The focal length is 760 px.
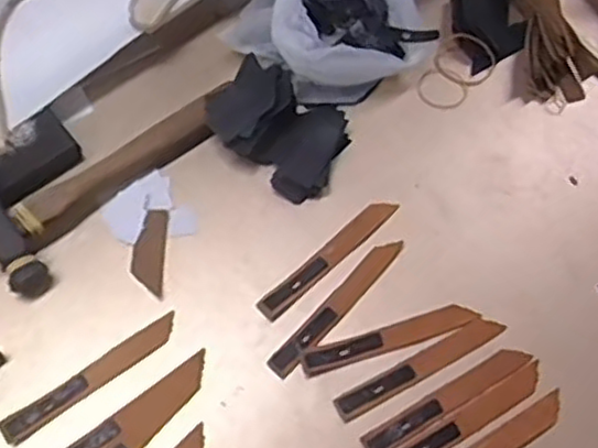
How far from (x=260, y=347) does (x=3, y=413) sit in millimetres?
166

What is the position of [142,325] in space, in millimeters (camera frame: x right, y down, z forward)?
(-105, 68, 521)

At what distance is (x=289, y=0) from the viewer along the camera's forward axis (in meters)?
0.58

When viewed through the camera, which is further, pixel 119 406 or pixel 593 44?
pixel 593 44

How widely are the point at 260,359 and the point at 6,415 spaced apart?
16.2cm

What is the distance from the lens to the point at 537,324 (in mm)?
515

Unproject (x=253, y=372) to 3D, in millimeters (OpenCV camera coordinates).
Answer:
(-29, 97, 504)

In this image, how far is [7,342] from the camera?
0.52 m

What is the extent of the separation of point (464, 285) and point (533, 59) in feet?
0.66

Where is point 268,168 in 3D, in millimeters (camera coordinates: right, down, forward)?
(-23, -41, 568)

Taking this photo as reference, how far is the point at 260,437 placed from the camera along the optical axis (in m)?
0.49

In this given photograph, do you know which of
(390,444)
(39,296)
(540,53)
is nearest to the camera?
(390,444)

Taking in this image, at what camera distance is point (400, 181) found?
569mm

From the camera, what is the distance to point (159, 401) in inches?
19.57

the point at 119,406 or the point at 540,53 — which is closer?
the point at 119,406

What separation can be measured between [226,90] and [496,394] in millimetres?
293

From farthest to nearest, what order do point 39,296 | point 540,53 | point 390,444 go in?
point 540,53
point 39,296
point 390,444

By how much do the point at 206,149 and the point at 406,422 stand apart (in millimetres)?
246

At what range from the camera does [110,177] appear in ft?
1.83

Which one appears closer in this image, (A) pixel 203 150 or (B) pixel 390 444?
(B) pixel 390 444

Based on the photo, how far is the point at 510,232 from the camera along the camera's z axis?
0.55 m

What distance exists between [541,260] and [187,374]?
25.6 centimetres

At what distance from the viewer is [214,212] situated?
55.9 centimetres
